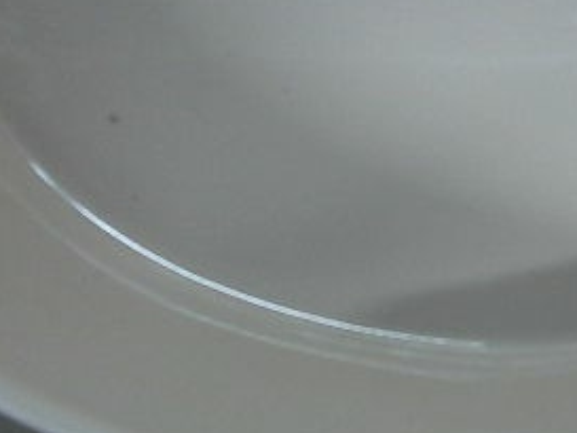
depth at pixel <146, 165>: 179 millimetres.
pixel <413, 347> depth value: 176 millimetres.
pixel <419, 45> ↔ pixel <146, 165> distance: 52 millimetres.
pixel <432, 100> depth (from camera): 173 millimetres.
pixel <155, 410> z-depth: 156 millimetres.
distance camera to pixel <197, 172>: 178 millimetres.
lens-to-pixel <341, 174> distance: 175 millimetres.
pixel <419, 45> z distance from camera: 173 millimetres.
